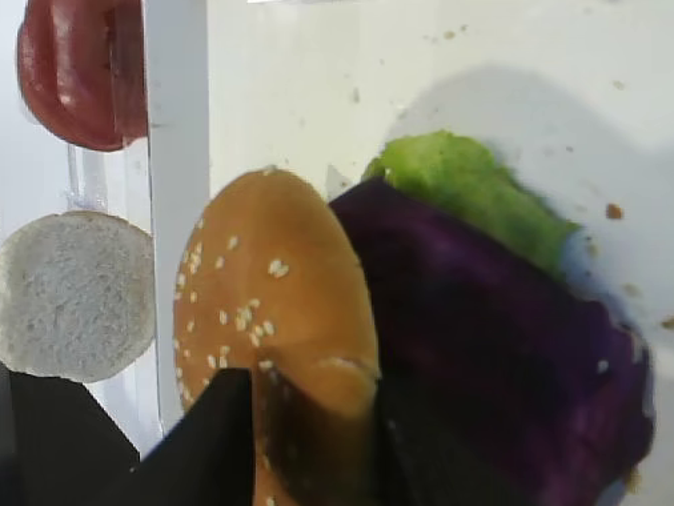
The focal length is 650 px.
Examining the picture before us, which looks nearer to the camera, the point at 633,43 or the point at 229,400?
the point at 229,400

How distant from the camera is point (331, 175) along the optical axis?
21.8 cm

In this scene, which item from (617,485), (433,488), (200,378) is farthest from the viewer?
(617,485)

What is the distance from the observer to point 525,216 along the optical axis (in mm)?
151

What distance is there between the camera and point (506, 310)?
133 mm

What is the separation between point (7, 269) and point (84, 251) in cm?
3.3

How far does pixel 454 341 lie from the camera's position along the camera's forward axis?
0.134 meters

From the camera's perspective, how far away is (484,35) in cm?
16.1

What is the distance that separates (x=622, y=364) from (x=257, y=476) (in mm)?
81

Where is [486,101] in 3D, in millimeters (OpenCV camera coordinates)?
(37, -38, 164)

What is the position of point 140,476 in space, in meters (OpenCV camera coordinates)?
(-0.025, 0.028, 0.082)

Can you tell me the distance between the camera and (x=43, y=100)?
281mm

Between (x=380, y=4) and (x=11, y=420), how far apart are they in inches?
32.28

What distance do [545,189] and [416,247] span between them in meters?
0.041

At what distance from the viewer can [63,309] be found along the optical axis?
305 millimetres

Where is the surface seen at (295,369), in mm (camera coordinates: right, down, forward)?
(-7, 19, 105)

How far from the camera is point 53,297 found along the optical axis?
0.988 feet

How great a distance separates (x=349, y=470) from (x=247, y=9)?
18.9 centimetres

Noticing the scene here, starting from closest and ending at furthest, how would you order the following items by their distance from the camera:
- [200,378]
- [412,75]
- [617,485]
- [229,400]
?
[229,400], [200,378], [617,485], [412,75]

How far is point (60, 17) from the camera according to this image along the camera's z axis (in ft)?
0.893

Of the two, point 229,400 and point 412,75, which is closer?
point 229,400

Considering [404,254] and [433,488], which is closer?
[433,488]

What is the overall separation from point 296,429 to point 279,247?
1.19 inches
